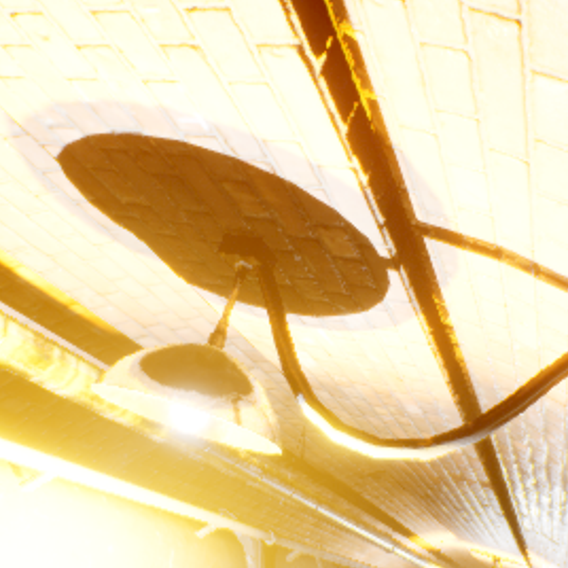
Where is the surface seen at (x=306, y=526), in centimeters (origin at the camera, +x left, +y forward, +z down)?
(-24, 666, 247)

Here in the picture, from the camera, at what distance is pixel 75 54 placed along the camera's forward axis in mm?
1290

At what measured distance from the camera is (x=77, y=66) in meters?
1.33

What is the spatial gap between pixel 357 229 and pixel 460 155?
32 cm

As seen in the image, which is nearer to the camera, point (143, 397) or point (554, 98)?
point (554, 98)

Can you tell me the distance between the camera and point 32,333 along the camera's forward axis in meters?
2.12

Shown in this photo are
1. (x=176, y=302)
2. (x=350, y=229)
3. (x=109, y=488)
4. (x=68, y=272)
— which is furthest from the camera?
(x=176, y=302)

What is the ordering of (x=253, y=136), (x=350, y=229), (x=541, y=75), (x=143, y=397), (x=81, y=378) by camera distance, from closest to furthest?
(x=541, y=75) < (x=253, y=136) < (x=350, y=229) < (x=143, y=397) < (x=81, y=378)

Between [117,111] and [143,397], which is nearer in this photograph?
[117,111]

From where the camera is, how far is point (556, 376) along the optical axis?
138 centimetres

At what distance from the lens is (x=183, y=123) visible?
1384 mm

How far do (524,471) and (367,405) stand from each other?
1238 mm

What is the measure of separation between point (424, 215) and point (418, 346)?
2.13 feet

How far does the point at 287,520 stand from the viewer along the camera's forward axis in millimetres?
6241

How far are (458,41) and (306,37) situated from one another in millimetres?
231

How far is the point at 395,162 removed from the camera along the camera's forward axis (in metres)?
1.46

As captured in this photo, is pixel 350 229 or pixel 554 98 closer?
pixel 554 98

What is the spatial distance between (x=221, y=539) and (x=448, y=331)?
1.35 m

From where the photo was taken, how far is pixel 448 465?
381 cm

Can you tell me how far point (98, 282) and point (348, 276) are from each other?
3.80 ft

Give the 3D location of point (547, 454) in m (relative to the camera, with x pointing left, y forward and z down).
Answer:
(-1.21, 2.99, 0.79)

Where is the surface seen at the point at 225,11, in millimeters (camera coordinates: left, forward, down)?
(83, 1057, -400)

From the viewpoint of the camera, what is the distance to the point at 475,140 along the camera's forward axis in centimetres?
124
